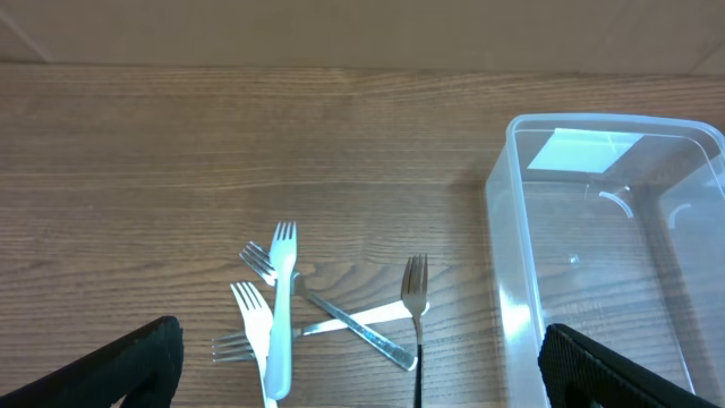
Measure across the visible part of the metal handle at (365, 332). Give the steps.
True size ≈ 11.5 cm
Edges: (308, 295), (415, 366)
Size in the image = √((415 - 308)² + (366 - 295)²) = 128 px
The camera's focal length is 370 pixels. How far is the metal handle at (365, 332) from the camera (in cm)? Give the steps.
Distance = focal length · true size / size in the image = 370 · 11.5 / 128 = 33.2 cm
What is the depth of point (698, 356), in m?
0.330
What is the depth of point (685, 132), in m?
0.319
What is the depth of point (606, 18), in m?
0.400
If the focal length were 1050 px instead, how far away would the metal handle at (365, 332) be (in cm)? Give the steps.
Distance = focal length · true size / size in the image = 1050 · 11.5 / 128 = 94.3 cm
